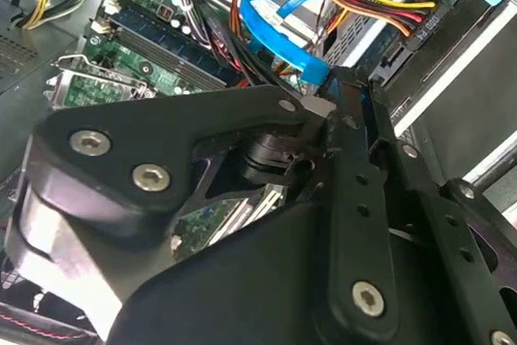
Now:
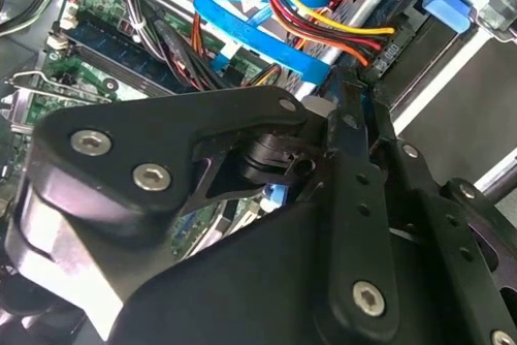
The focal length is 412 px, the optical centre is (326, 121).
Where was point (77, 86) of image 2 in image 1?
[115, 69]
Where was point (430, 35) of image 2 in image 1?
[466, 8]
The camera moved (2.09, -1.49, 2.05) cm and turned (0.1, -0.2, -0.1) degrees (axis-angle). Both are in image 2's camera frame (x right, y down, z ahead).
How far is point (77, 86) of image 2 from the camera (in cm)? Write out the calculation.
Same point in image 1: (115, 69)
Lens distortion: small
Corrected for the turn = (115, 69) rotated by (-0.1, 0.2, 0.1) degrees = (117, 69)
Parallax in x = 117 - 77 = 40 px
Pixels from centre = 117 - 326 = -209 px
Depth = (focal length * move right - pixels from centre * move ahead) / parallax = (412 * 2.09 - (-209) * 2.05) / 40 = (861.08 - (-428.45)) / 40 = 1289.53 / 40 = 32.2 cm
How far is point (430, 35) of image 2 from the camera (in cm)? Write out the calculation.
Same point in image 1: (466, 8)
Lens distortion: small
Corrected for the turn = (466, 8) rotated by (-0.1, 0.2, 0.1) degrees = (468, 9)
Parallax in x = 468 - 430 = 38 px
Pixels from centre = 468 - 326 = 142 px
Depth = (focal length * move right - pixels from centre * move ahead) / parallax = (412 * 2.09 - 142 * 2.05) / 38 = (861.08 - 291.1) / 38 = 569.98 / 38 = 15.0 cm
